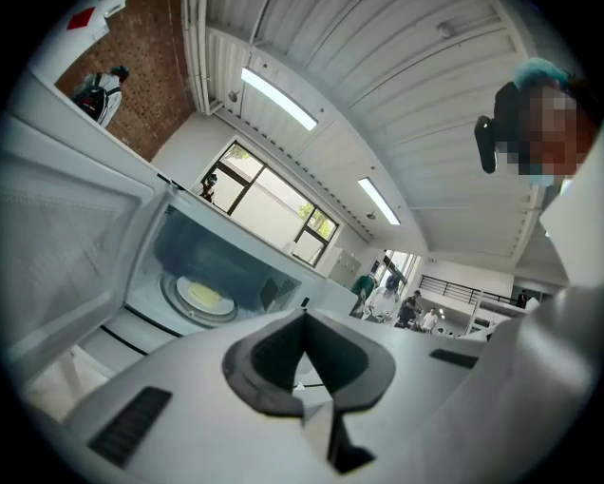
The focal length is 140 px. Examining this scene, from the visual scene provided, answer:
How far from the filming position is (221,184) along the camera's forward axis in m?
2.404

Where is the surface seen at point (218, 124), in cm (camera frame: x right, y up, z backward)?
(-157.6, 222.8, -202.1)

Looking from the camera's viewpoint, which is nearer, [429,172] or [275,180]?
[429,172]

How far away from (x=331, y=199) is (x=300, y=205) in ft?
2.380

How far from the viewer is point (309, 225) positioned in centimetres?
326.2

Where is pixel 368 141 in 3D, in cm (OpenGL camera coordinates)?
(77.1, 116.3, -135.9)

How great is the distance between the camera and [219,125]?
2035 millimetres

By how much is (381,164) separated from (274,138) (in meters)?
1.926

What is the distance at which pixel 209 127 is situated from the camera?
1.965m

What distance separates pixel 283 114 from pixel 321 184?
63.94 inches

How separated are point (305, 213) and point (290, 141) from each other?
1.541 m

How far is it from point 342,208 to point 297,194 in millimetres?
1100

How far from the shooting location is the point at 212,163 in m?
2.142

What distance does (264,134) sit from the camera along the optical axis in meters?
2.285

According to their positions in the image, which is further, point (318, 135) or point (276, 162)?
point (276, 162)

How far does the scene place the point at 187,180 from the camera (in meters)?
2.007

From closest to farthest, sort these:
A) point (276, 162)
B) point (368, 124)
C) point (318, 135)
1. point (368, 124)
2. point (318, 135)
3. point (276, 162)

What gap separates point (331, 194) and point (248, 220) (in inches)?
75.22

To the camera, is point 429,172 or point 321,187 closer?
point 429,172

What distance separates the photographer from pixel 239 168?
2498 millimetres

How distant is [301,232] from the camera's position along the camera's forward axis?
3.197m

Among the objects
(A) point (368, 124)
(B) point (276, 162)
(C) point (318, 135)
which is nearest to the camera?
(A) point (368, 124)

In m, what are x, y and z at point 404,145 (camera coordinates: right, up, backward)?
(1.153, 1.095, -1.226)
